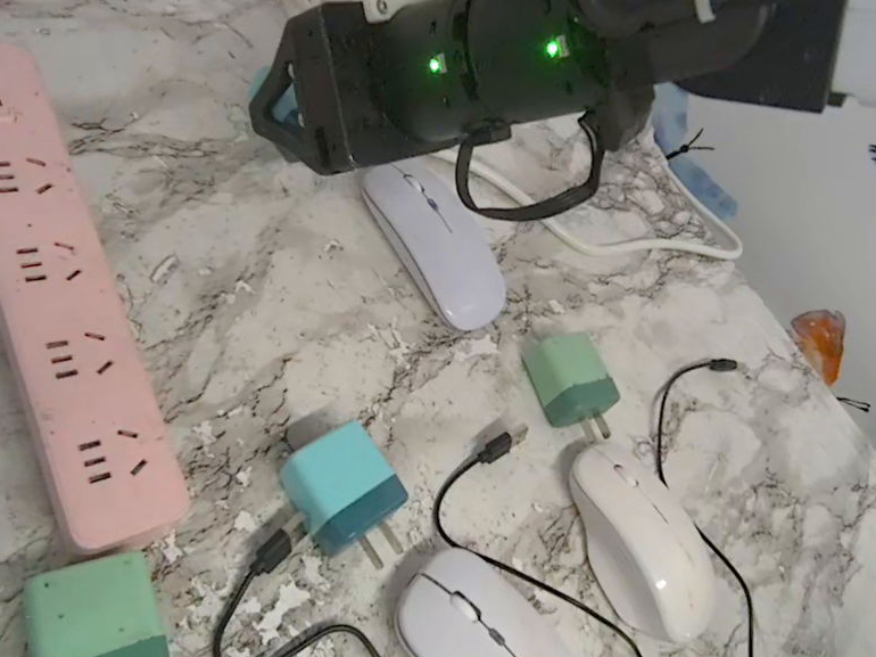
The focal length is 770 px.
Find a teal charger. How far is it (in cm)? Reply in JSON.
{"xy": [341, 483], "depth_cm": 33.9}
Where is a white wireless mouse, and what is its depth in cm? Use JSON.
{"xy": [439, 237], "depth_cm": 46.1}
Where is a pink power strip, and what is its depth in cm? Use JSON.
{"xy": [114, 474], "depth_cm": 29.4}
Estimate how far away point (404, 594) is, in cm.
34.5
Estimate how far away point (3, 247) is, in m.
0.314
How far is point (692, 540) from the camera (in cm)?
43.2
